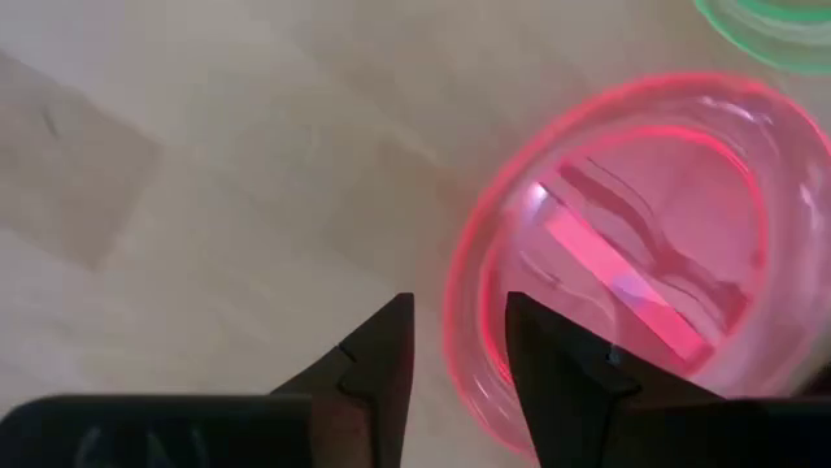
Lining my fingers up with the pink plate located at (623, 261) takes a sideways move of 64 mm to the right.
Relative to the camera, the pink plate located at (623, 261) sits at a depth of 151 mm.
